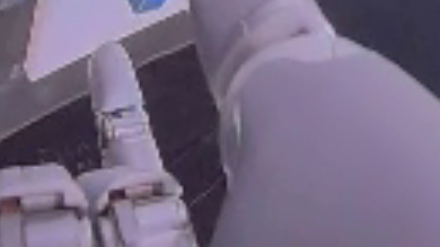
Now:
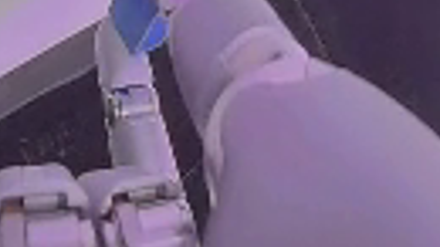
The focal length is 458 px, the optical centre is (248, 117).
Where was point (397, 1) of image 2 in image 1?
[415, 35]
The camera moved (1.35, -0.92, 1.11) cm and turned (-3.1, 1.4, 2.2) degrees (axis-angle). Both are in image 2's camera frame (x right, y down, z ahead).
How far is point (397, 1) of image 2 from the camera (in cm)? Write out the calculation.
Same point in image 1: (415, 35)
Lens distortion: too large to triangulate
Depth by eye ~ 101.1 cm
